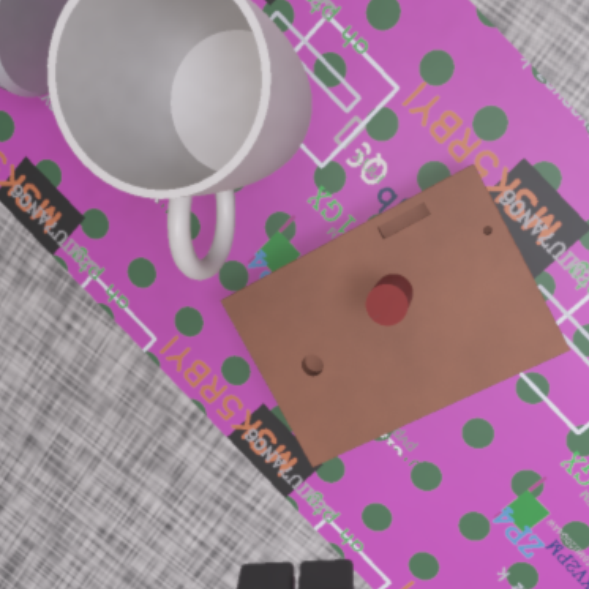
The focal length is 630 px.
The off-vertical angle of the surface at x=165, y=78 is 9 deg.
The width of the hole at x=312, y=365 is 1.2 centimeters.
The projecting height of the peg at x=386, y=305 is 3.1 centimeters.
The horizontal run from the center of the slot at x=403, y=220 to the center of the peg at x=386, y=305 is 3.7 centimeters.
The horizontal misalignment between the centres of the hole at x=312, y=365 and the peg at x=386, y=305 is 5.9 centimeters.
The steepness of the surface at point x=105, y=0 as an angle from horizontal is 90 deg.
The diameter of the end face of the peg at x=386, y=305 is 2.0 centimeters.
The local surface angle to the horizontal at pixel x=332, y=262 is 0 deg.
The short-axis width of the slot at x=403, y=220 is 0.7 centimeters.
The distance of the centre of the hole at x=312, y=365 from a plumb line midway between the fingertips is 5.7 centimeters.
